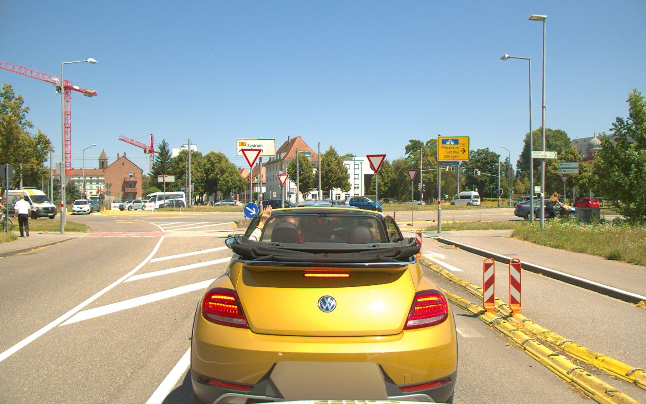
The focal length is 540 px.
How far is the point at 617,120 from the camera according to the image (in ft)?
78.2

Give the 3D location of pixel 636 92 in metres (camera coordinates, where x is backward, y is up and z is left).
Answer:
(-23.12, 4.29, -13.10)

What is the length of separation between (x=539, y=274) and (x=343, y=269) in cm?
953

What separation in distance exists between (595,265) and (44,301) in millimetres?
10958

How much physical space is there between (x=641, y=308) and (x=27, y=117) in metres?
39.0

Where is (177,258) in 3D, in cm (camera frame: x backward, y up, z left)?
(-1470, -154, 409)

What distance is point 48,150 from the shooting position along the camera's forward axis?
36664 mm

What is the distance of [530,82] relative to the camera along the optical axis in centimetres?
3294

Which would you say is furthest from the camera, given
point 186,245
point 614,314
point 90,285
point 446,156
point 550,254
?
point 446,156

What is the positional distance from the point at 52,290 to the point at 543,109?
59.0 feet

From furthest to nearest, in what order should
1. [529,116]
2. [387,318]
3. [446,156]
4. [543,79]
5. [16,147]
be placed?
[16,147], [529,116], [446,156], [543,79], [387,318]

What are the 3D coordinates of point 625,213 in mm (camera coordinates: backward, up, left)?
(-23912, -621, -13105)

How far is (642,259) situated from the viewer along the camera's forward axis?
481 inches

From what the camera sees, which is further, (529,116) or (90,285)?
(529,116)

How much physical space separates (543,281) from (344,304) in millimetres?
8584

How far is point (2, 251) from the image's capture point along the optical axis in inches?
684

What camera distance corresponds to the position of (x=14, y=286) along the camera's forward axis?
10.4 meters

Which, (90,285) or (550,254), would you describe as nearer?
(90,285)

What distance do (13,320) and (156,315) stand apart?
2.00 m

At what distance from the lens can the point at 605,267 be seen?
11.6 meters

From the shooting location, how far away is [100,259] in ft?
49.5

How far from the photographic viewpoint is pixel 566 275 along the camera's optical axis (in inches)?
432

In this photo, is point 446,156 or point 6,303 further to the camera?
point 446,156
